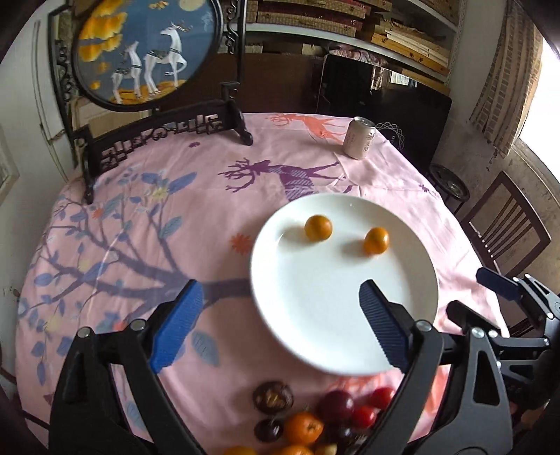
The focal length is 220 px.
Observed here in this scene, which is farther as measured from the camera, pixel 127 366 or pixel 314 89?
pixel 314 89

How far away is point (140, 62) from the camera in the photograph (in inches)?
9.85

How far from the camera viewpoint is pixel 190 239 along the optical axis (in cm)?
27.6

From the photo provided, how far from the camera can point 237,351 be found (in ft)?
0.639

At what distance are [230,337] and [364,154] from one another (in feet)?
1.483

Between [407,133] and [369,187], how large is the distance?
1.093 m

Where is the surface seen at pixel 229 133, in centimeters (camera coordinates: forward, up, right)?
(48.2, 21.5, -12.2)

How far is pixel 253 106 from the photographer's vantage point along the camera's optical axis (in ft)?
3.315

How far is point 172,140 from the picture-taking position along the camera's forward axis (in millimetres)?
446

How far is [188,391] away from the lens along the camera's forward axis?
0.155 meters

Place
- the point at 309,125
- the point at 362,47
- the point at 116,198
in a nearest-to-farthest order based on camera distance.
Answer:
1. the point at 116,198
2. the point at 309,125
3. the point at 362,47

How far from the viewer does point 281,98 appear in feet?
3.263

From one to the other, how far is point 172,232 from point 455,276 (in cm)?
46.1

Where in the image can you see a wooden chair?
(507, 230)

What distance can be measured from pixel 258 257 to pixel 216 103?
14.40 inches

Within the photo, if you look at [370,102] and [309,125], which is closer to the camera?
[309,125]

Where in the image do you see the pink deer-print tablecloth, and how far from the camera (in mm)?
(139, 217), 291 mm

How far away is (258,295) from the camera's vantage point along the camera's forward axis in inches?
8.18

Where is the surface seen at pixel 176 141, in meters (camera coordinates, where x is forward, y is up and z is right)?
(0.444, 0.191, -0.244)
